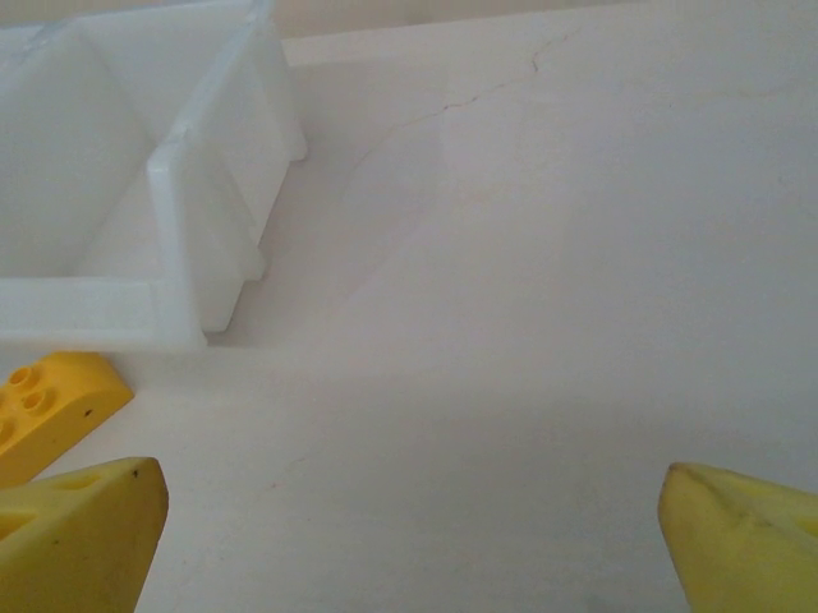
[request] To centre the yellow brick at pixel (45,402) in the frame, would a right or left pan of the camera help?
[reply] left
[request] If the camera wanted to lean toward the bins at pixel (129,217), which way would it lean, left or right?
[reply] left
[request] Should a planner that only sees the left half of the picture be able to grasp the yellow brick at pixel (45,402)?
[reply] yes
